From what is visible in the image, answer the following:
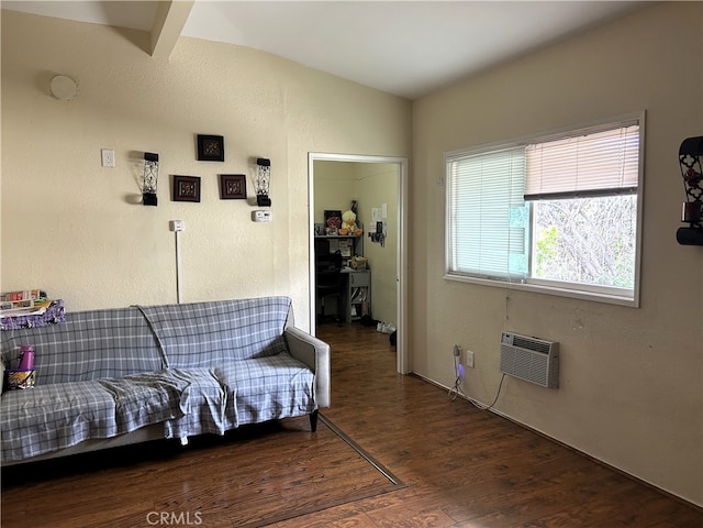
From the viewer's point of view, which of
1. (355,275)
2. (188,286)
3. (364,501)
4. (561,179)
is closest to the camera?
(364,501)

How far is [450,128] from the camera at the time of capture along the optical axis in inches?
156

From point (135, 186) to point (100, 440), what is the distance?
168 centimetres

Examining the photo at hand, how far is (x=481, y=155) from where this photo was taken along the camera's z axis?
12.2ft

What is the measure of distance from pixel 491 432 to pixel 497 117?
85.0 inches

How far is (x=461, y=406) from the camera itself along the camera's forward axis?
3779 millimetres

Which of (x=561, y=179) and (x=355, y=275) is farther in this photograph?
(x=355, y=275)

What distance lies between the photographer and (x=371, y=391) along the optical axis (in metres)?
4.11

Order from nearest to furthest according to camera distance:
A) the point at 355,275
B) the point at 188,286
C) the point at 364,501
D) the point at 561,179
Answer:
the point at 364,501 < the point at 561,179 < the point at 188,286 < the point at 355,275

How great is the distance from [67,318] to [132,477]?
1107 millimetres

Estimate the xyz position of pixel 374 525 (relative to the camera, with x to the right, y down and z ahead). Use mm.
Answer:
(103, 1191, 2279)

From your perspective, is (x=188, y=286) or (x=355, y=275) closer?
(x=188, y=286)

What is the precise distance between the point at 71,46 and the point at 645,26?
3392 mm

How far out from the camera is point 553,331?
3156 mm

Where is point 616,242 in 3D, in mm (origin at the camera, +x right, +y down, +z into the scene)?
(1494, -121, 2811)

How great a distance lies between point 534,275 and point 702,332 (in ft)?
3.63

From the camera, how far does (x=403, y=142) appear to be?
4402mm

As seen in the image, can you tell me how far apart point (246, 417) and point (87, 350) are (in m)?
1.09

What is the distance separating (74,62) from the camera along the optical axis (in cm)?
325

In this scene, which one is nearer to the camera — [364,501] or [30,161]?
[364,501]

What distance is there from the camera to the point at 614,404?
279cm

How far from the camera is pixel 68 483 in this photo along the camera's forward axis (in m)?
2.64

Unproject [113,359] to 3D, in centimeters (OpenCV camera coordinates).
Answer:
(-151, 60, 317)
